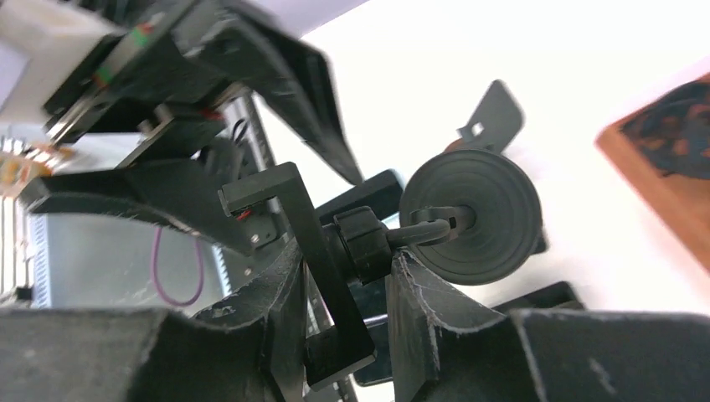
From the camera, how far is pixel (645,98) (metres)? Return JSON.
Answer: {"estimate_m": 0.495}
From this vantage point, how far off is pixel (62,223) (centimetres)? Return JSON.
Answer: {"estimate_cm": 70.6}
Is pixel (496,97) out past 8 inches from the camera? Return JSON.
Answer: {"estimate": true}
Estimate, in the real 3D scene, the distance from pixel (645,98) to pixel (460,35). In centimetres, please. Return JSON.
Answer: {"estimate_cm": 28.2}
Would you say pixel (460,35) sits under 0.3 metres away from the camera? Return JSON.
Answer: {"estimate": false}
